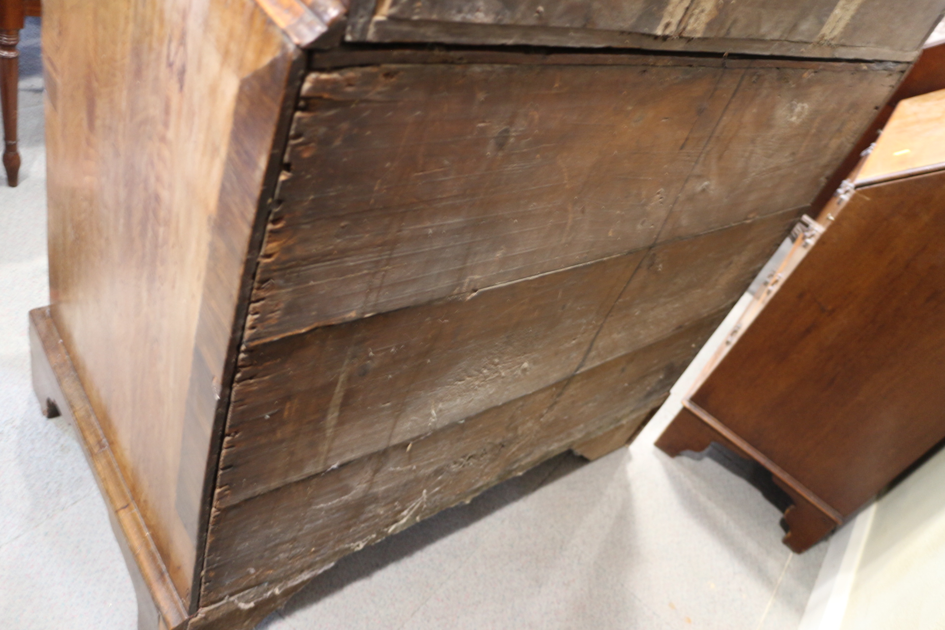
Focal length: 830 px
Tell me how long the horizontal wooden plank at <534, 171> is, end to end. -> Roughly 69.6cm.
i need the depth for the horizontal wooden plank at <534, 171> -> Roughly 89.8cm.
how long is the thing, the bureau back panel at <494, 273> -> Roughly 101.8cm.
